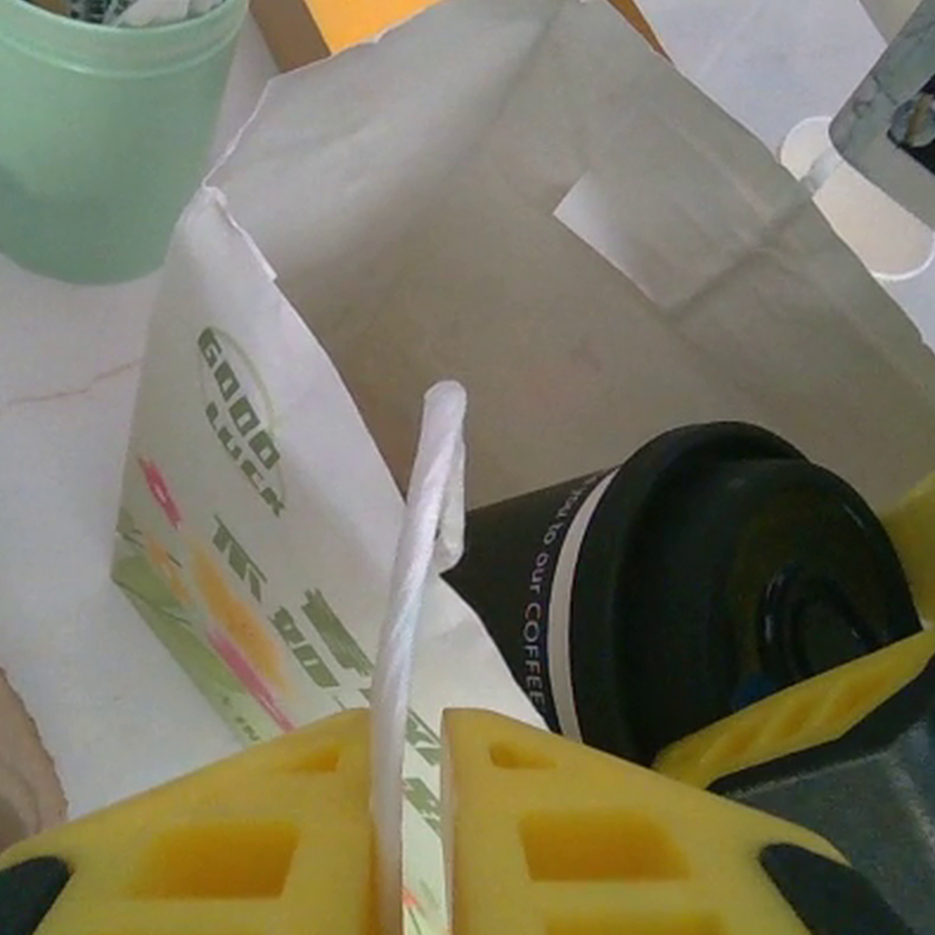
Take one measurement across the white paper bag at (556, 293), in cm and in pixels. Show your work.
True size ≈ 17.9 cm
Edges: (128, 460), (803, 198)
Apparent size = √((803 − 128)² + (460 − 198)²) = 724 px
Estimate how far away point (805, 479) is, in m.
0.174
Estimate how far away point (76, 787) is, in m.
0.342
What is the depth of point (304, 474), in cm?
16.0
